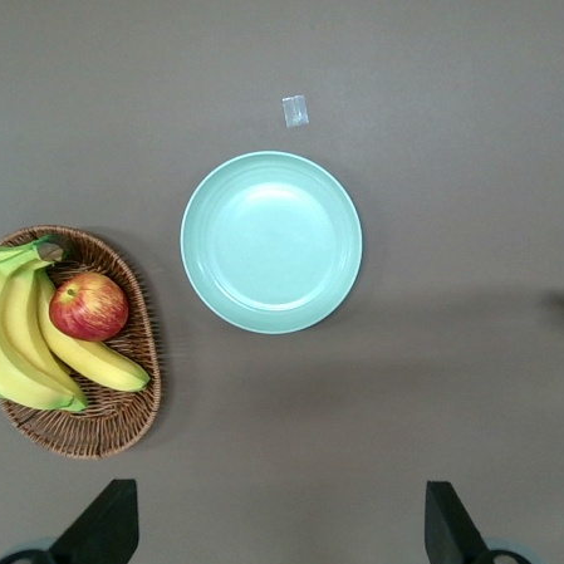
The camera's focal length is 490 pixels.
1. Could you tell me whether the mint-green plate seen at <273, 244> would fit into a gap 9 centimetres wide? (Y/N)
N
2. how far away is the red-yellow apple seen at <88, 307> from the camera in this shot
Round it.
I'd say 50 centimetres.
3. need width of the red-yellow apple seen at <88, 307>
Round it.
8 centimetres
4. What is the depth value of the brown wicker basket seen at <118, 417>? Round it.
Roughly 59 centimetres.
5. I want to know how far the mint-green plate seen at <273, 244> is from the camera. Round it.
The mint-green plate seen at <273, 244> sits about 54 centimetres away.
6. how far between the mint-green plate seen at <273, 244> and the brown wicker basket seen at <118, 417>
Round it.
About 29 centimetres.
